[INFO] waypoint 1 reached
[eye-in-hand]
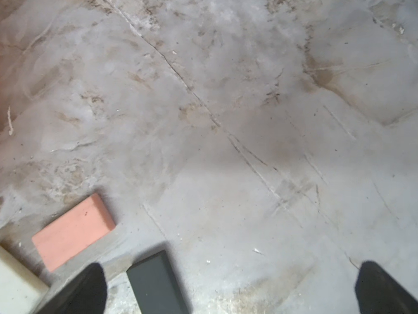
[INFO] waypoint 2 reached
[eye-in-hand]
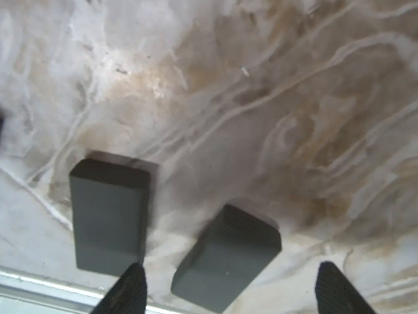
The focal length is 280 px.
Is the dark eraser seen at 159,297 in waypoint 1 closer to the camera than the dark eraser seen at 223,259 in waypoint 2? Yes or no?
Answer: no
